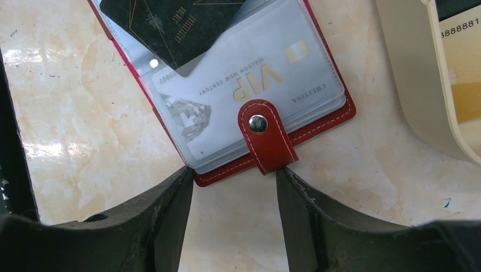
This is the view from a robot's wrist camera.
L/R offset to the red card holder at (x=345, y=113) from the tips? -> It's 6.1cm to the right.
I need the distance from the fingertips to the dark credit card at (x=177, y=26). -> roughly 8.5cm
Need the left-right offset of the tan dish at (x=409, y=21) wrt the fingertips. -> Maybe 7.2cm to the right.
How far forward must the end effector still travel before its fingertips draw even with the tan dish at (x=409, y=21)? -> Roughly 1.8cm ahead of the tips.
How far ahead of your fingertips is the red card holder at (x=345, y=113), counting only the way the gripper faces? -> I'd say 1.6cm.
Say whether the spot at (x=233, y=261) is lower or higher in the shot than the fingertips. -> The spot at (x=233, y=261) is lower in the shot.
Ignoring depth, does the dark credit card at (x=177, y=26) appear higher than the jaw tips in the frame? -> Yes.
